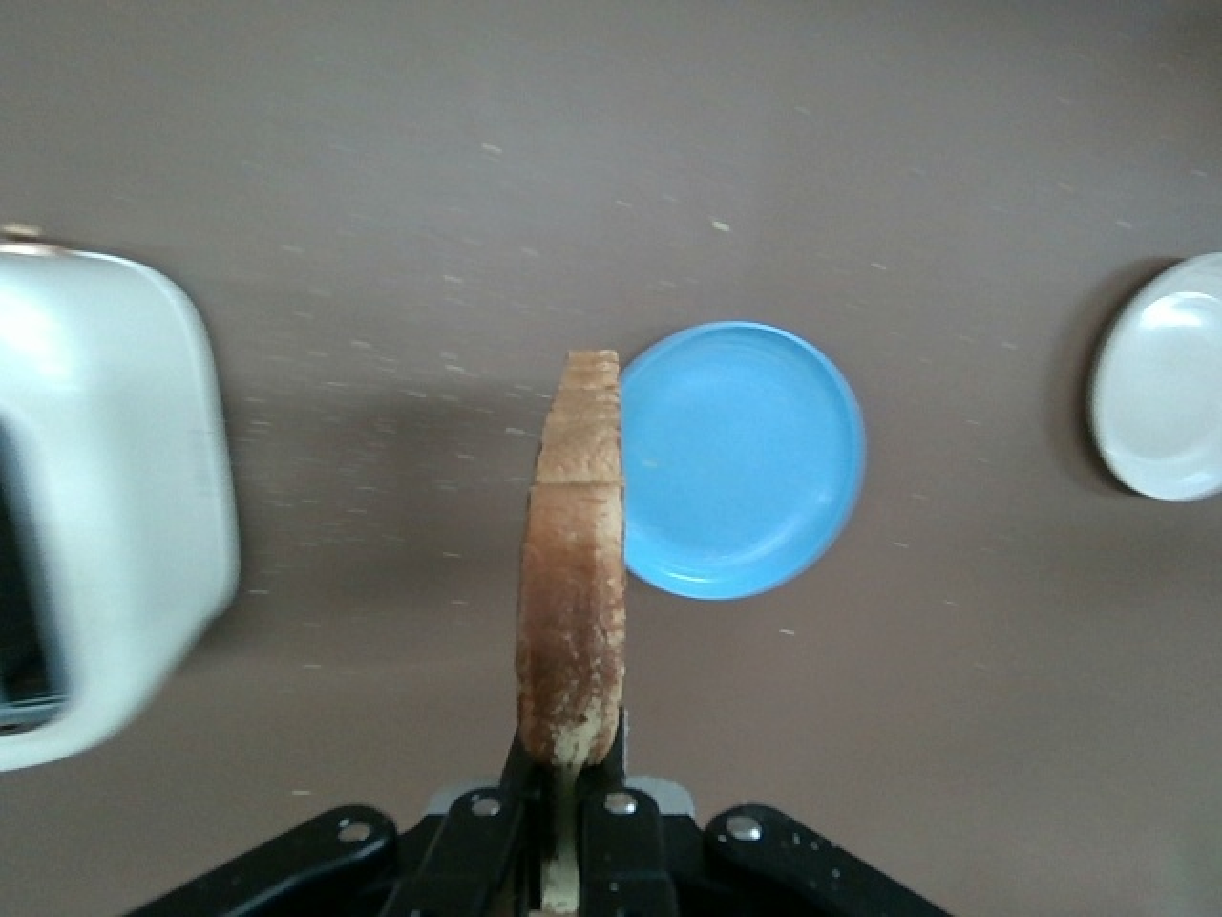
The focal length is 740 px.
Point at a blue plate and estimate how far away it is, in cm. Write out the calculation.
Position in the image: (745, 434)
Edge pixels: (743, 321), (743, 595)
Apparent size = 595 − 321 = 274 px
Real size ≈ 19.5 cm
Depth = focal length × real size / apparent size = 740 × 19.5 / 274 = 52.7 cm
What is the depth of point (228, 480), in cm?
46.1
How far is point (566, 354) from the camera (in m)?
0.492
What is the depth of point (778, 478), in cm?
53.8
